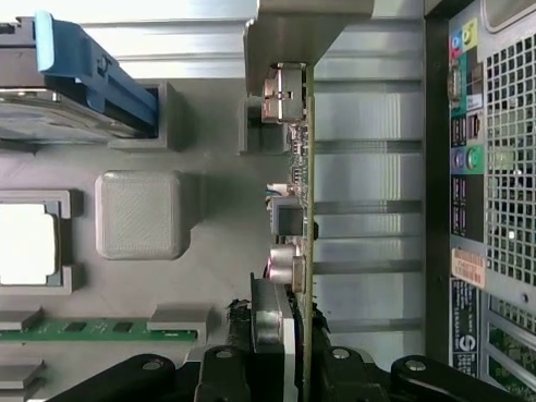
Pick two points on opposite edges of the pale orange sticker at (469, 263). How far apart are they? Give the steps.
Physical size ~ 1.8 cm
Edges: (469, 252), (469, 282)
Size in the image = 282 - 252 = 30 px
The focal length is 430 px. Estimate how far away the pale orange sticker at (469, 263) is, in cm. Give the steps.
Depth = focal length * physical size / size in the image = 430 * 1.8 / 30 = 25.8 cm
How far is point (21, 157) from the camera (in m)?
0.272
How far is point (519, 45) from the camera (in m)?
0.197
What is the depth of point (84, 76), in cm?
13.1
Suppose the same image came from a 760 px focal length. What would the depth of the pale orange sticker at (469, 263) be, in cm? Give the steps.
Depth = focal length * physical size / size in the image = 760 * 1.8 / 30 = 45.6 cm
